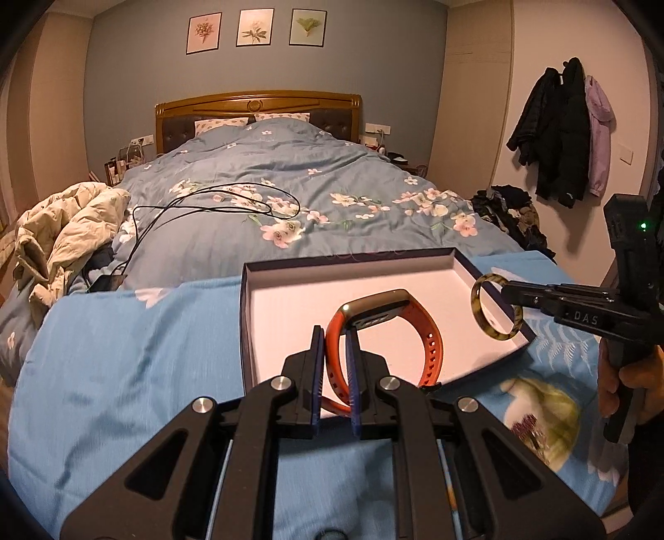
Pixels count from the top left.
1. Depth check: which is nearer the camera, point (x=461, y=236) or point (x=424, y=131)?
point (x=461, y=236)
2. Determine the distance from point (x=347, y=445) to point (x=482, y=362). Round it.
Approximately 0.17 m.
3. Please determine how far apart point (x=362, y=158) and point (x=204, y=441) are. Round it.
Straight line: 1.38 m.
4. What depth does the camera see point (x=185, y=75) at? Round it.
The camera is 1.43 m from point (x=185, y=75).
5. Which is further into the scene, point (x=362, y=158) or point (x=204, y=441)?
Point (x=362, y=158) is further.
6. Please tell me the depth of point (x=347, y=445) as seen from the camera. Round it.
About 0.16 m from the camera.
